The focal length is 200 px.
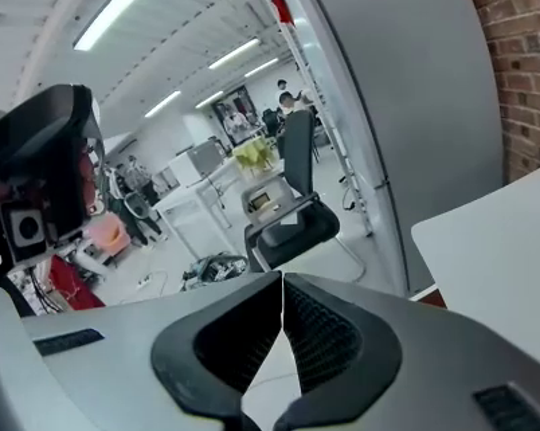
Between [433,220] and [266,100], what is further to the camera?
[266,100]

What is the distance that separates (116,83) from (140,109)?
1033 mm

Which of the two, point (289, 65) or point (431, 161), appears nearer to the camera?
point (431, 161)

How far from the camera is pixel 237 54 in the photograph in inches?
123.87

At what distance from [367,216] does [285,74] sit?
11.626 ft

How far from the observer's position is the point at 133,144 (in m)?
4.002

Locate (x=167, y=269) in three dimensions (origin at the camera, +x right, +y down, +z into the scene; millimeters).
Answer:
(-1192, 657, 2282)

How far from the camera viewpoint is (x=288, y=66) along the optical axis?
10.888 feet

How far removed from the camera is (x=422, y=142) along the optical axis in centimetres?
50.0

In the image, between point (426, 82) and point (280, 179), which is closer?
point (426, 82)

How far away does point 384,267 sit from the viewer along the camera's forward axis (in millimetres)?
1134

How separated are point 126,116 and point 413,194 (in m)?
5.050

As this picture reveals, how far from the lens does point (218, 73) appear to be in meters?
3.366

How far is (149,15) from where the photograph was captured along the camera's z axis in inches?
57.90

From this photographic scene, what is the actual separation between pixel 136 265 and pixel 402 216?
3.365 metres

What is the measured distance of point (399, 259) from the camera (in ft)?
2.558

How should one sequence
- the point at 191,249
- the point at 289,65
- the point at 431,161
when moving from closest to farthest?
the point at 431,161, the point at 191,249, the point at 289,65

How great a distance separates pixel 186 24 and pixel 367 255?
11.390ft

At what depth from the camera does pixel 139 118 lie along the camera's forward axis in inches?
143.86

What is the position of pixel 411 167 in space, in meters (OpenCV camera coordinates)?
(0.456, -0.139, 0.551)

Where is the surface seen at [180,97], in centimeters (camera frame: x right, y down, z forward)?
(-194.1, -240.6, 360.8)

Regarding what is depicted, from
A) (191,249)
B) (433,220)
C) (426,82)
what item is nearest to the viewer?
(433,220)

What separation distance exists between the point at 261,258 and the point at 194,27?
3210 mm
